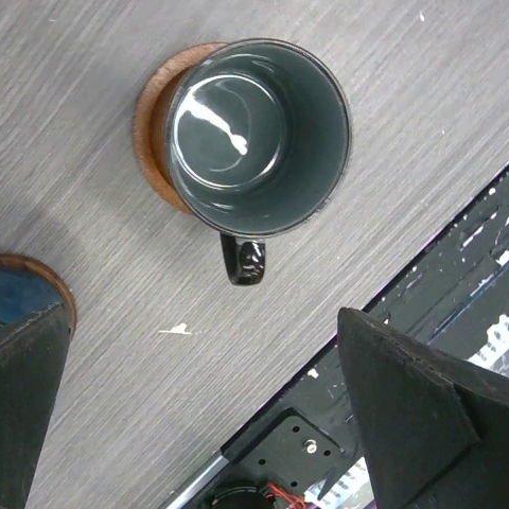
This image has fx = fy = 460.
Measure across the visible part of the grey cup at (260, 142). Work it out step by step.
Actual size ~ 8.9 cm
Edge pixels: (209, 56), (305, 218)
Apparent size = sqrt((305 - 209)**2 + (218 - 56)**2) = 188 px
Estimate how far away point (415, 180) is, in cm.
33.4
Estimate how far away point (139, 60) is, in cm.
28.2
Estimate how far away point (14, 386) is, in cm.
10.7
